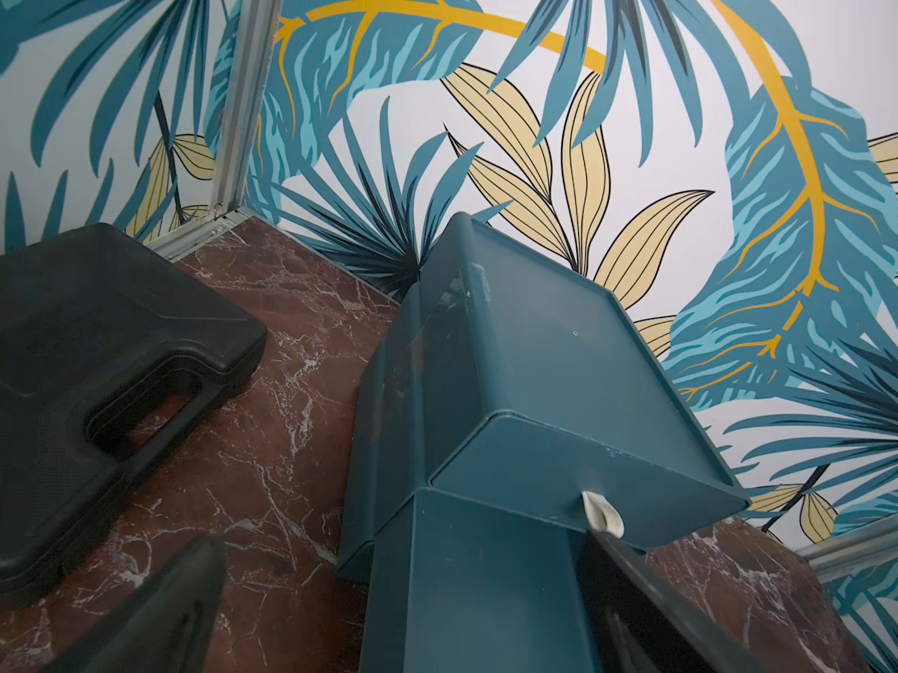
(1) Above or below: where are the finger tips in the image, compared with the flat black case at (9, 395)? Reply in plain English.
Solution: In the image, the finger tips are below the flat black case at (9, 395).
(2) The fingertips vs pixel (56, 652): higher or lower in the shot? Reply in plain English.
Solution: In the shot, the fingertips appear higher than pixel (56, 652).
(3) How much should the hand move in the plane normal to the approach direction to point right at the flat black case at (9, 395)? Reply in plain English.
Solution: It's 0.237 m left and 0.045 m down in the gripper's frame.
